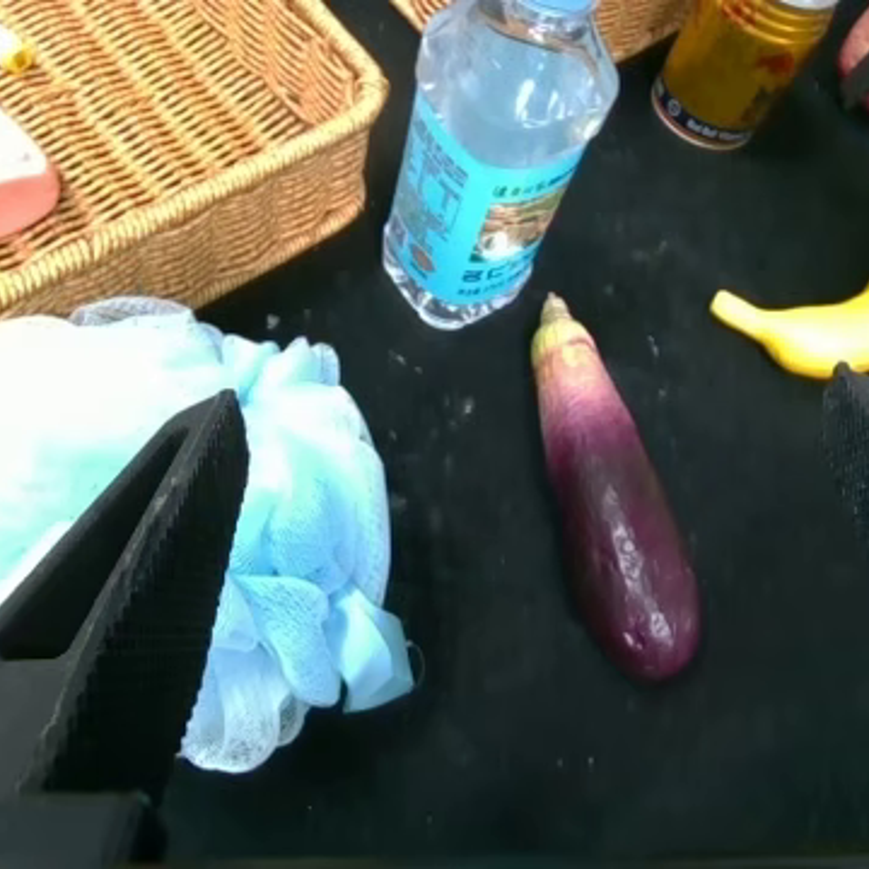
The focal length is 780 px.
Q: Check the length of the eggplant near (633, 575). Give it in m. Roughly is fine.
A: 0.17 meters.
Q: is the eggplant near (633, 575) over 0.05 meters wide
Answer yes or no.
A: No.
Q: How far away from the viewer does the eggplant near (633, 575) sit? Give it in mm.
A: 283 millimeters.
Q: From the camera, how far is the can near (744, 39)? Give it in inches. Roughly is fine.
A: 15 inches.
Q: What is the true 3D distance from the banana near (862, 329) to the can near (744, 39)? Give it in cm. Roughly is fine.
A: 16 centimeters.
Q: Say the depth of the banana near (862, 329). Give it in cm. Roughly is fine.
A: 37 centimeters.
